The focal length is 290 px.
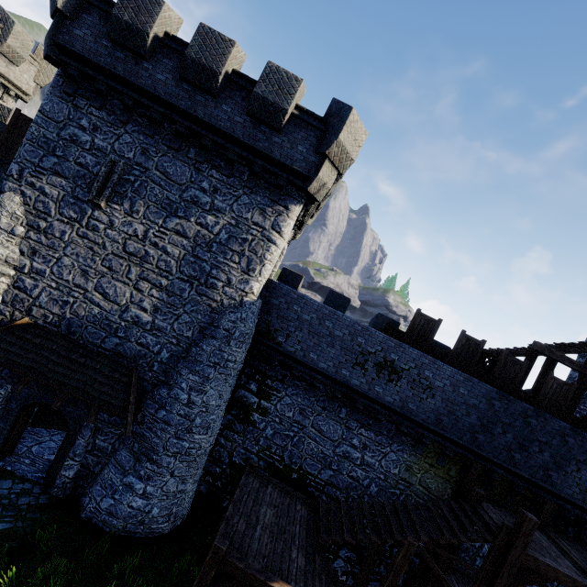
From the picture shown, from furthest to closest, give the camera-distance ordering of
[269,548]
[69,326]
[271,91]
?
[69,326], [271,91], [269,548]

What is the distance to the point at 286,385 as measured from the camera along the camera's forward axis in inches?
509

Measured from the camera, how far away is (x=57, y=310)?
10.6m

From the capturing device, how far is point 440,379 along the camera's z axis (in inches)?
470

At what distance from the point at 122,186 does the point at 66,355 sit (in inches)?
248

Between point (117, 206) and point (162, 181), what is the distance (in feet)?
6.11

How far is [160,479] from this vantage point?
10219mm

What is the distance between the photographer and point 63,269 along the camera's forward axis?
34.7 feet

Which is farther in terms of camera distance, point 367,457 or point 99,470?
point 367,457

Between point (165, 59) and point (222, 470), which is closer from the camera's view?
point (165, 59)

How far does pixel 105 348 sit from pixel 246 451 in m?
7.22

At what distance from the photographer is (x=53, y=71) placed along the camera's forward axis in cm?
1955

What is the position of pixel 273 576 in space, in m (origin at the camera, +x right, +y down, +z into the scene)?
(-0.51, 7.32, 7.59)

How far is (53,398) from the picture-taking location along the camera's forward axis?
10.7m

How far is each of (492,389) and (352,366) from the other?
560 cm

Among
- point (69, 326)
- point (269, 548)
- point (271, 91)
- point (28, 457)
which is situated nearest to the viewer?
point (269, 548)

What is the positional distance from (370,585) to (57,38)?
23722 millimetres

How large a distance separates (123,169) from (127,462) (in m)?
10.5

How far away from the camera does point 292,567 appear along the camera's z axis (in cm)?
816

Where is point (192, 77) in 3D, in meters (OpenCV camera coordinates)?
(-3.43, -7.30, 9.92)

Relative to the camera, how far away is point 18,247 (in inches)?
411

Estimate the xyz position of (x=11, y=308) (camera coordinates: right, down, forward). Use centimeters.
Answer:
(-1008, 54, 1049)

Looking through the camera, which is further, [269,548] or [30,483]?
[30,483]
